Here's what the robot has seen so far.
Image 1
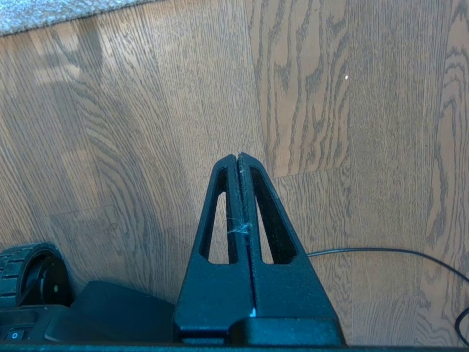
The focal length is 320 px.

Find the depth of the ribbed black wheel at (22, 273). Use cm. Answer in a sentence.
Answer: From the lens, the ribbed black wheel at (22, 273) is about 43.2 centimeters away.
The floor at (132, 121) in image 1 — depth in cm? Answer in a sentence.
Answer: Measured from the camera, the floor at (132, 121) in image 1 is 44.4 centimeters away.
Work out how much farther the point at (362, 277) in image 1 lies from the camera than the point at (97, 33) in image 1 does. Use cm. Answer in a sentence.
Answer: The point at (362, 277) in image 1 is farther from the camera than the point at (97, 33) in image 1 by 18.7 centimeters.
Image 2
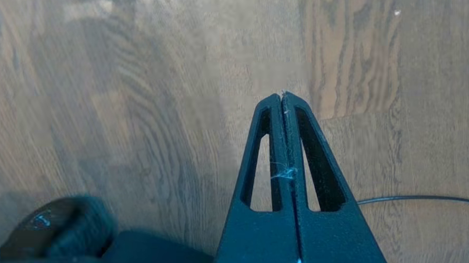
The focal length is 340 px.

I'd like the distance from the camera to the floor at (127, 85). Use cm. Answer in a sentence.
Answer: The floor at (127, 85) lies at roughly 47.8 centimeters from the camera.
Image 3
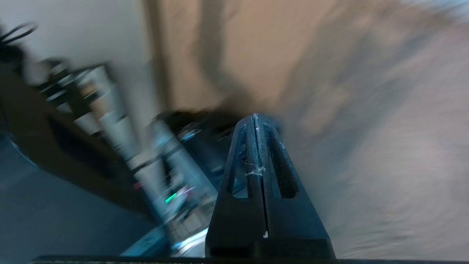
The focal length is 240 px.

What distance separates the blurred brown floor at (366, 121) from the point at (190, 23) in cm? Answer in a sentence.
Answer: The vector from the blurred brown floor at (366, 121) to the point at (190, 23) has a length of 59.3 centimeters.
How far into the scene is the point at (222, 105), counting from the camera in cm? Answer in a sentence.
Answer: In this image, the depth of the point at (222, 105) is roughly 77.6 centimeters.
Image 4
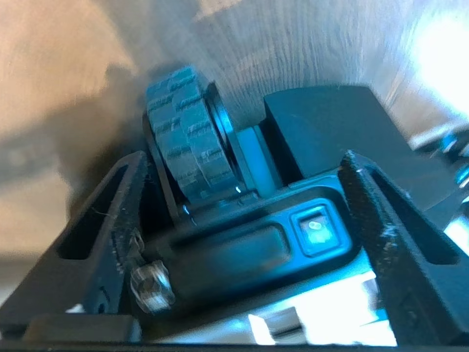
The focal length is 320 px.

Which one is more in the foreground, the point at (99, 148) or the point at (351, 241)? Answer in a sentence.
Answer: Looking at the point at (99, 148) and the point at (351, 241), what sits nearer the lens is the point at (351, 241).
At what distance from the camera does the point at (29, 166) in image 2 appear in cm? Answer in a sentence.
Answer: Relative to the camera, the point at (29, 166) in image 2 sits at a depth of 55.0 centimeters.
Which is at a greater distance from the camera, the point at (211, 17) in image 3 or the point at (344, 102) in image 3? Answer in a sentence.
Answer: Seen from the camera, of the point at (211, 17) in image 3 and the point at (344, 102) in image 3 the further one is the point at (211, 17) in image 3.
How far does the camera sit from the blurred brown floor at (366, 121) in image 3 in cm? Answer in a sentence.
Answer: Relative to the camera, the blurred brown floor at (366, 121) in image 3 sits at a depth of 39.2 centimeters.
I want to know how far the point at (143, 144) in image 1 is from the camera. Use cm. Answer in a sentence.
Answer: The point at (143, 144) in image 1 sits 45.8 centimeters from the camera.
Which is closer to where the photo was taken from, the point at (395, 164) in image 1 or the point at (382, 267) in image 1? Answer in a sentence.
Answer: Comparing the point at (395, 164) in image 1 and the point at (382, 267) in image 1, the smaller distance from the camera belongs to the point at (395, 164) in image 1.
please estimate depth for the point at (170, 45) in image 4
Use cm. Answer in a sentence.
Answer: The z-distance from the camera to the point at (170, 45) in image 4 is 29.4 centimeters.
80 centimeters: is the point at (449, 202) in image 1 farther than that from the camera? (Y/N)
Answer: N
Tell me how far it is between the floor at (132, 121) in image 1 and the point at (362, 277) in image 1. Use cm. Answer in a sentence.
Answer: A string stretched from the floor at (132, 121) in image 1 to the point at (362, 277) in image 1 would measure 47.8 centimeters.
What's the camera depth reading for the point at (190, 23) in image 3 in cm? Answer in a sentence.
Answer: Seen from the camera, the point at (190, 23) in image 3 lies at a depth of 73.4 centimeters.
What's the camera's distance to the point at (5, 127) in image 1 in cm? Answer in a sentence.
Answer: The depth of the point at (5, 127) in image 1 is 43.7 centimeters.
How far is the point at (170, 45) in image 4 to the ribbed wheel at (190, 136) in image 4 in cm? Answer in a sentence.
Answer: distance from the point at (170, 45) in image 4 to the ribbed wheel at (190, 136) in image 4 is roughly 10.3 centimeters
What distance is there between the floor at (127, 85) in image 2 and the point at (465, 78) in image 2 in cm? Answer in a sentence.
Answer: The Euclidean distance from the floor at (127, 85) in image 2 to the point at (465, 78) in image 2 measures 46.4 centimeters.
